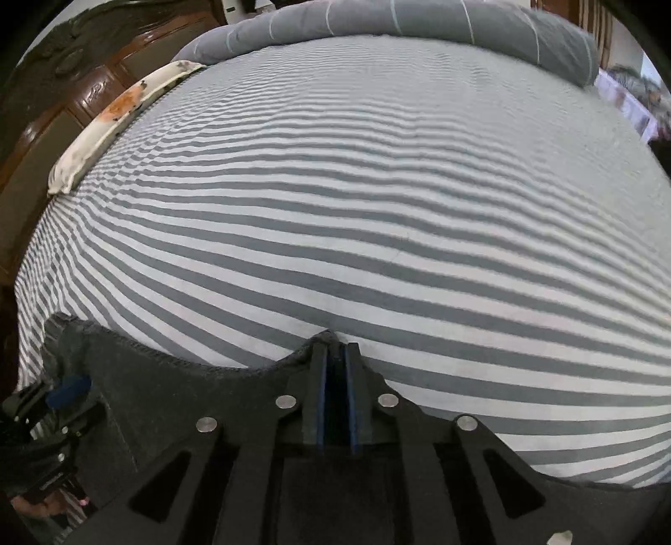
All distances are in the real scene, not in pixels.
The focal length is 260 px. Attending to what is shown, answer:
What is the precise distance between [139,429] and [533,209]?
1.019 feet

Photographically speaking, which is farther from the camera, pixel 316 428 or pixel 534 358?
pixel 534 358

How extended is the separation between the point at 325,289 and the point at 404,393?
0.230 ft

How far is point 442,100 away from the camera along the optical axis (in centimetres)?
22.2

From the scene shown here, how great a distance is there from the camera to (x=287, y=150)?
0.21 m

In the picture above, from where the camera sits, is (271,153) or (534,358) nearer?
(534,358)

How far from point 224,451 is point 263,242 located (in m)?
0.13

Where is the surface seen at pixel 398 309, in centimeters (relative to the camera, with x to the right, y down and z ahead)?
(3.4, 1.4, 13.3)

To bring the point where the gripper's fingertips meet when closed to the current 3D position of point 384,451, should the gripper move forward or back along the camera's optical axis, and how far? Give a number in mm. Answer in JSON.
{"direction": "back", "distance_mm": 68}

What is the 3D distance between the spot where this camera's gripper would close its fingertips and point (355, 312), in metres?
0.03

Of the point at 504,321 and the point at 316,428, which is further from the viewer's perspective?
the point at 504,321

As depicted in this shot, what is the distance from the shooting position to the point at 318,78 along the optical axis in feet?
0.96

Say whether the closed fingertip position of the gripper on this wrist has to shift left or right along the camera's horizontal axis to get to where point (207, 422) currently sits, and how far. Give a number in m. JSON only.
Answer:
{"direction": "left", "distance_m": 0.039}

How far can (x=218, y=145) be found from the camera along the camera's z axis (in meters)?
0.24

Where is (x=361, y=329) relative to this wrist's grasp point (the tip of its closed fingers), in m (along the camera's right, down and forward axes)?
(0.013, -0.013, 0.002)

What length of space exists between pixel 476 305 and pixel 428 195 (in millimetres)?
82

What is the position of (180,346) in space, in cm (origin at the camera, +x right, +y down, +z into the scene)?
(-9.9, 4.0, 14.4)

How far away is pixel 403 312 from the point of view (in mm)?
131

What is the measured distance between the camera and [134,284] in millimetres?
177

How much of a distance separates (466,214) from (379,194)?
0.06 meters

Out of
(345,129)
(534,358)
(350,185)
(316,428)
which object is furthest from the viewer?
(345,129)

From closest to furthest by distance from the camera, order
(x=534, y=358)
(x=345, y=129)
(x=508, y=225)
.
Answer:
1. (x=534, y=358)
2. (x=508, y=225)
3. (x=345, y=129)

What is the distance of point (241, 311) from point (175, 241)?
0.10 meters

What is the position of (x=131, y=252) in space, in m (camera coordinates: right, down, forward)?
(-0.198, -0.031, 0.196)

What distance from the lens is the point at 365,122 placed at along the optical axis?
0.701ft

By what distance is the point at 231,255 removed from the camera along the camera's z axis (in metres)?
0.17

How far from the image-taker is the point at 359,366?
99 millimetres
